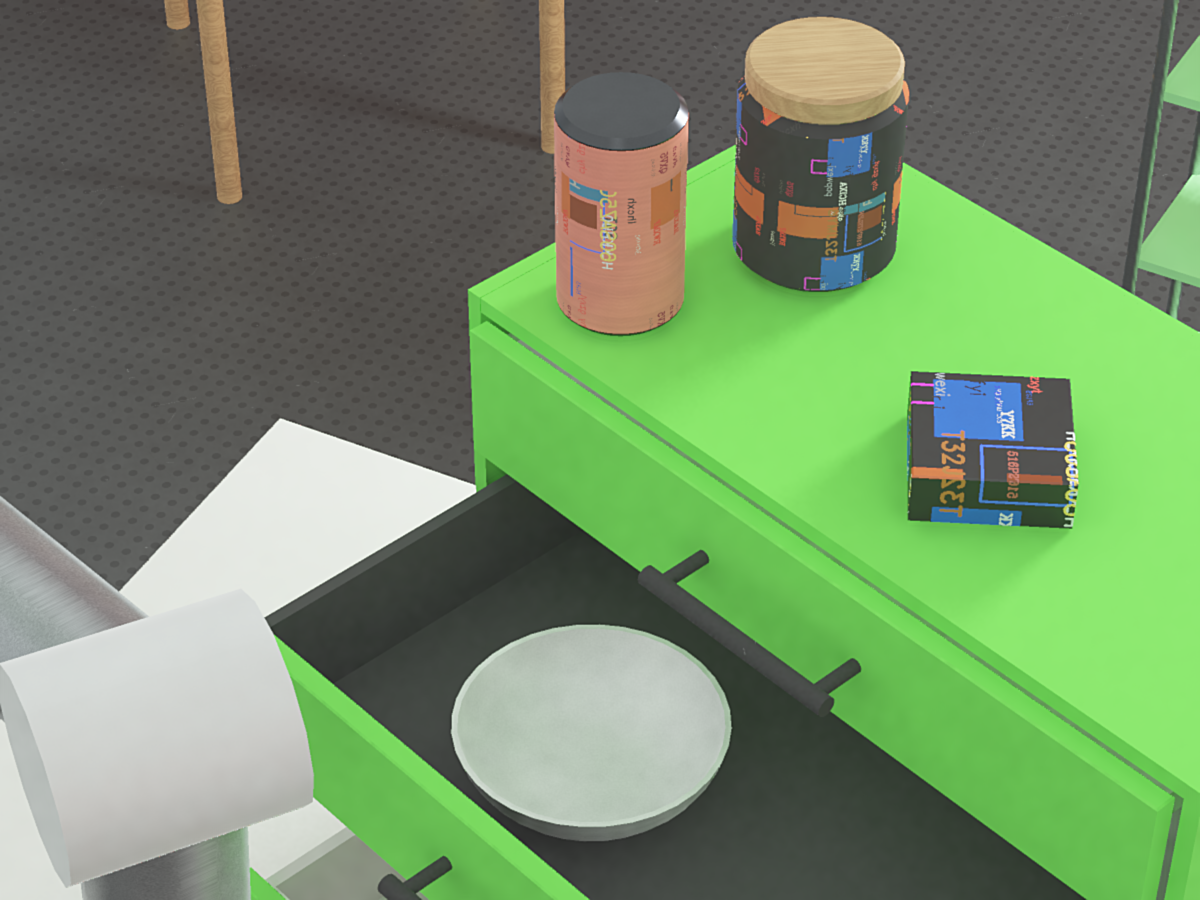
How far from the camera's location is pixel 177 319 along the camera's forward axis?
3.101m

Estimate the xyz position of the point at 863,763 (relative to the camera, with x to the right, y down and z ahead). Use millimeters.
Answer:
(137, 163, 1502)

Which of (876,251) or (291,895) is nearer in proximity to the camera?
(876,251)

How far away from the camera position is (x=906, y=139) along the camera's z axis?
11.022ft

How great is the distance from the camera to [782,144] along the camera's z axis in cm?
143.9

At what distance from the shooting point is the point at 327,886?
1637 millimetres

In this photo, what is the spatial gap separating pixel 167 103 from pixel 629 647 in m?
2.038

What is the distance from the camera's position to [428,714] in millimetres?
1529

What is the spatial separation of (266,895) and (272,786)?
453mm

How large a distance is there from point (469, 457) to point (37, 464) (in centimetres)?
43.8

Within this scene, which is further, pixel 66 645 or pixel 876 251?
pixel 876 251

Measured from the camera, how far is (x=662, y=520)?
1437mm

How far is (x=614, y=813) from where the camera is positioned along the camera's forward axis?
1.470 meters

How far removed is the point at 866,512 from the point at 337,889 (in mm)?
450

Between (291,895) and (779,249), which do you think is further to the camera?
(291,895)

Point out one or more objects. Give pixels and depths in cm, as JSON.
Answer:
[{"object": "bowl", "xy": [591, 731], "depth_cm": 151.4}, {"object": "jar", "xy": [819, 154], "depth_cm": 143.6}]

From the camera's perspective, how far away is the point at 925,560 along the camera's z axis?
1.343 meters

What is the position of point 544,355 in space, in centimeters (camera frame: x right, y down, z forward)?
(-2.8, -4.8, 147.4)
